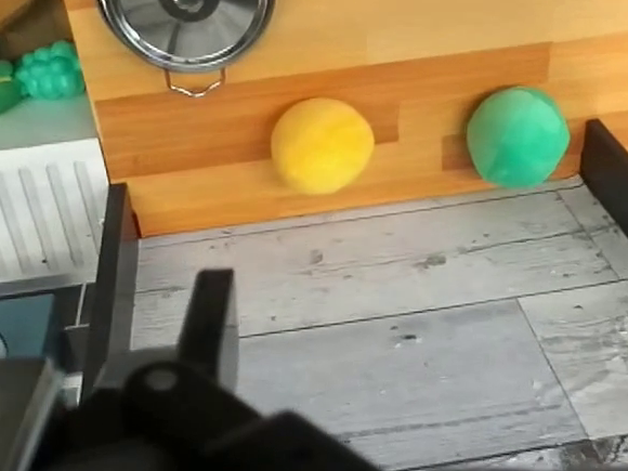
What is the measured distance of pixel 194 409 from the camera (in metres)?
0.107

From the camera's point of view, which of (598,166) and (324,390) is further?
(598,166)

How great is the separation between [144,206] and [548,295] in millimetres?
276

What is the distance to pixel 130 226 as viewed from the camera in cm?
54.2

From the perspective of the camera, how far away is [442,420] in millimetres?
385

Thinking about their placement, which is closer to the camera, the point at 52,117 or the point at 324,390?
the point at 324,390

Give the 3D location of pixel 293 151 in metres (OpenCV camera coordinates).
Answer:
(-0.013, -0.055, 0.516)

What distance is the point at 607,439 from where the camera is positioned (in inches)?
14.25

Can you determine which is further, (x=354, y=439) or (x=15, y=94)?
(x=15, y=94)

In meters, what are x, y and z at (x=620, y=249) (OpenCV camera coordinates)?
(0.186, 0.008, 0.479)

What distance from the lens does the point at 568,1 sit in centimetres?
50.0

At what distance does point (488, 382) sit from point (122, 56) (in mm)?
293

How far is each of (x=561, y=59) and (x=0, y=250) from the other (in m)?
0.404

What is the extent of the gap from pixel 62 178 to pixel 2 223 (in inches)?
2.19

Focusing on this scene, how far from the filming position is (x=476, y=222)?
528 millimetres

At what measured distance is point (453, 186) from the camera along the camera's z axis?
0.566 metres

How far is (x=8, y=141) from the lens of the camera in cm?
53.6
